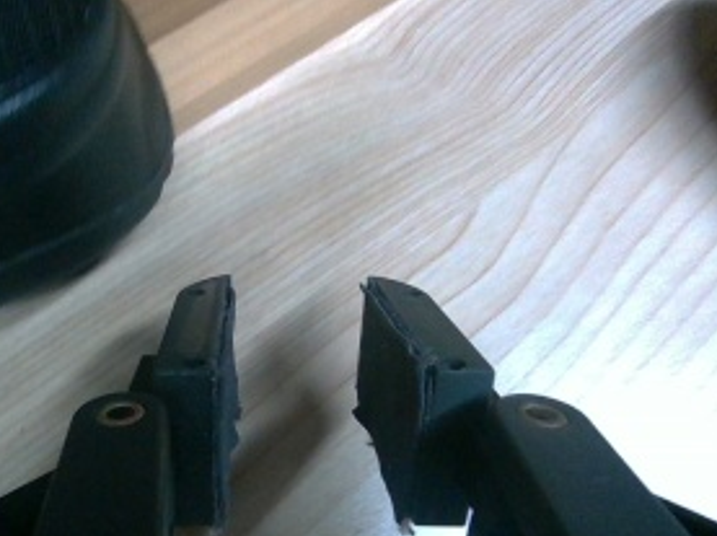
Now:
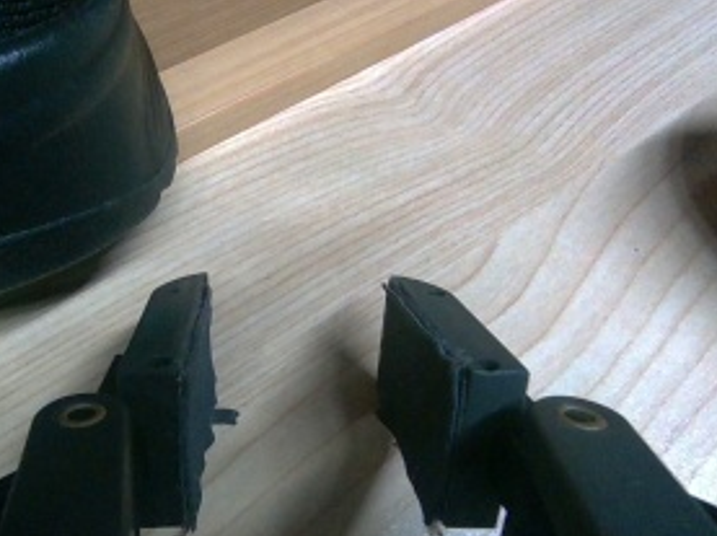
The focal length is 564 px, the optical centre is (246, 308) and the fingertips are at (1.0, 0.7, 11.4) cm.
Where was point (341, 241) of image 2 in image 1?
[331, 214]
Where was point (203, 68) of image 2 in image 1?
[194, 38]
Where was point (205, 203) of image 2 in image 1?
[202, 179]
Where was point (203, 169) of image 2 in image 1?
[198, 144]
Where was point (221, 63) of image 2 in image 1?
[211, 31]
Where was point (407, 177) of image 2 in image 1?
[394, 145]
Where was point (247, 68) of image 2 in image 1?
[237, 36]
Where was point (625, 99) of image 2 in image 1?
[612, 51]
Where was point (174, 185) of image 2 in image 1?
[172, 169]
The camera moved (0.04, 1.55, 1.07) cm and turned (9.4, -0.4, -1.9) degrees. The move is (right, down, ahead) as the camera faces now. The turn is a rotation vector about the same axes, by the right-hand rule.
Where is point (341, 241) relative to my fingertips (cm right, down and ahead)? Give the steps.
In image 1: (331, 214)
Lens distortion: small
Corrected for the turn = (331, 214) rotated by (-9.4, 0.4, 1.9) degrees = (335, 310)
Shift in y = 310 - 241 = 69 px
Pixels from centre = 310 - 308 = 2 px
Depth = (focal length * move down - pixels from centre * move ahead) / shift = (564 * 1.55 - 2 * 1.07) / 69 = (874.2 - 2.14) / 69 = 872.06 / 69 = 12.6 cm
Right of the camera = (x - centre x) * depth / focal length = (341 - 246) * 12.6 / 564 = 2.1 cm
Down from the camera = (y - centre y) * depth / focal length = (241 - 308) * 12.6 / 564 = -1.5 cm
From the fingertips = (right, down, depth) - fingertips = (2.1, -1.5, 12.6) - (1.0, 0.7, 11.4) = (1.1, -2.2, 1.2) cm
Between the fingers? no
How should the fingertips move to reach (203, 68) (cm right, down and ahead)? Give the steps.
In image 1: (194, 38)
Lens distortion: small
Corrected for the turn = (194, 38) rotated by (-9.4, 0.4, 1.9) degrees = (208, 143)
Shift in y = 143 - 68 = 75 px
Pixels from centre = 143 - 308 = -165 px
Depth = (focal length * move down - pixels from centre * move ahead) / shift = (564 * 1.55 - (-165) * 1.07) / 75 = (874.2 - (-176.55)) / 75 = 1050.75 / 75 = 14.0 cm
Right of the camera = (x - centre x) * depth / focal length = (203 - 246) * 14.0 / 564 = -1.1 cm
Down from the camera = (y - centre y) * depth / focal length = (68 - 308) * 14.0 / 564 = -6.0 cm
From the fingertips = (right, down, depth) - fingertips = (-1.1, -6.0, 14.0) - (1.0, 0.7, 11.4) = (-2.1, -6.7, 2.6) cm
Between the fingers? no
